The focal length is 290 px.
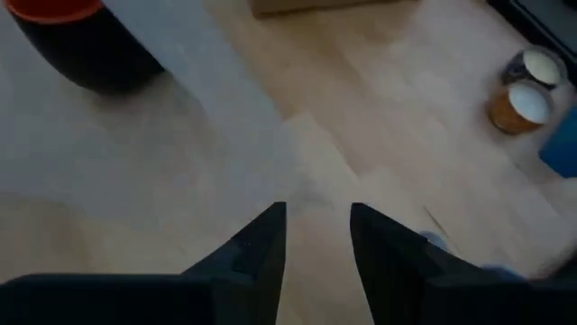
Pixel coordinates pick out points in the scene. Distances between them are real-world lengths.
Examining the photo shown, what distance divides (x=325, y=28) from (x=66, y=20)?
289mm

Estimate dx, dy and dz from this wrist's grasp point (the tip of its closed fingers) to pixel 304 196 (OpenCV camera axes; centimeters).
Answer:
(0.5, 1.6, 19.9)

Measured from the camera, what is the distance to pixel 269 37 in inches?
14.84

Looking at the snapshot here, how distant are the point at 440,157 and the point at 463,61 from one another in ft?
0.513

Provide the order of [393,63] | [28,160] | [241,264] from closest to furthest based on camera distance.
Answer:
[241,264] < [28,160] < [393,63]

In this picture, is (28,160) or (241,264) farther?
(28,160)

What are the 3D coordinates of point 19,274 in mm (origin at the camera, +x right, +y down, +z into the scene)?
(-240, 98, 257)

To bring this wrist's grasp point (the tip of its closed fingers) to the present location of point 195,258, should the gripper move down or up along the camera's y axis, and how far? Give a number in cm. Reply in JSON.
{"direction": "down", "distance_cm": 7.1}

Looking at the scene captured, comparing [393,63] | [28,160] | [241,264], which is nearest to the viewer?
[241,264]

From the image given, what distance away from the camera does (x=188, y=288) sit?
0.033 meters

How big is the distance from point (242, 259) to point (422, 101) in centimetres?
36.7

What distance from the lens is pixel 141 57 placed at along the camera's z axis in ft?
0.967

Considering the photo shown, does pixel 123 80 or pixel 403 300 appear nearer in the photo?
pixel 403 300

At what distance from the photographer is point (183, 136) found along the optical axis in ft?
1.042

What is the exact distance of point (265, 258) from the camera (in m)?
0.062

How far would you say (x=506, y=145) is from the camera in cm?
35.6

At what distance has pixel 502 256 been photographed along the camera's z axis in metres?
0.307

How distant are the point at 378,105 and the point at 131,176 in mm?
290

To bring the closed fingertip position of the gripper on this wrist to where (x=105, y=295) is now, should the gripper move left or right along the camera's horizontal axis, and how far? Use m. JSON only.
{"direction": "left", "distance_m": 0.032}

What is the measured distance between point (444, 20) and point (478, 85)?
0.114 metres

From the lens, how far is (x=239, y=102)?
0.339 metres

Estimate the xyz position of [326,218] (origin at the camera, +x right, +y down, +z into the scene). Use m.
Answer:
(0.039, 0.057, 0.302)

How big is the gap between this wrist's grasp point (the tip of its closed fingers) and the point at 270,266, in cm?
4.6

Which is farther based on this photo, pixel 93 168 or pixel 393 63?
pixel 393 63

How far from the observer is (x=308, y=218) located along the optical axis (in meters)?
0.301

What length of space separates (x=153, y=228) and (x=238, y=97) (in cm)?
16.9

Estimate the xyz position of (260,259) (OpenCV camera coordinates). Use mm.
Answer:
(-6, 20, 62)
